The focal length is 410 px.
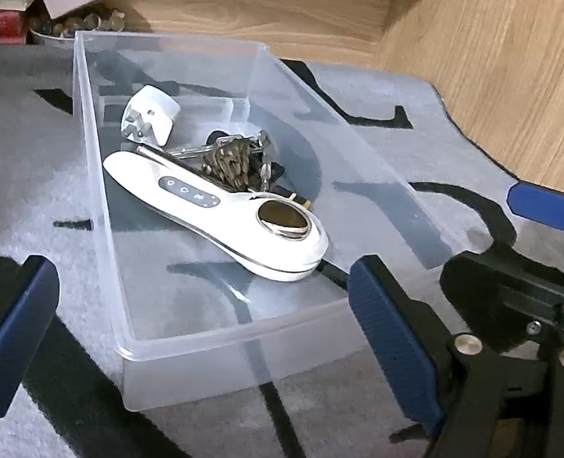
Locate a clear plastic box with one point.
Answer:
(139, 345)

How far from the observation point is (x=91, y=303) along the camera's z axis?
0.184 meters

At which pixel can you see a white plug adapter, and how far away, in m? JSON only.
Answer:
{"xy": [152, 114], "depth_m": 0.272}

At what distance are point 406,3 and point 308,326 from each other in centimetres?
56.4

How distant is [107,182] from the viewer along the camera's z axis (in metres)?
0.250

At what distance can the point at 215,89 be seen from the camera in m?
0.333

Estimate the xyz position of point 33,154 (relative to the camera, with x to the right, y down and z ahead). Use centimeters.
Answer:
(-17.5, -4.8, 24.3)

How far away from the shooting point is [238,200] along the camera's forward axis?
22.4 centimetres

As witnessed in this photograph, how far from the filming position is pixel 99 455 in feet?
0.436

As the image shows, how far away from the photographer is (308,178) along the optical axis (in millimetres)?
289

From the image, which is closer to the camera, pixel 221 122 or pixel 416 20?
pixel 221 122

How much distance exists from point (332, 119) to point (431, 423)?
0.213 metres

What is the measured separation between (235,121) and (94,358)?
250mm

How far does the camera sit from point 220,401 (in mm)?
169

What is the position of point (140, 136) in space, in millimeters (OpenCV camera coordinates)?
(-104, -67, 280)

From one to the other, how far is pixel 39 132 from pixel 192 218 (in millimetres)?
151

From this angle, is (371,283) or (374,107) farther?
(374,107)

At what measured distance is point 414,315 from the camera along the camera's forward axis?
0.291 feet

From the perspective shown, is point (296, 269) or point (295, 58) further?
point (295, 58)
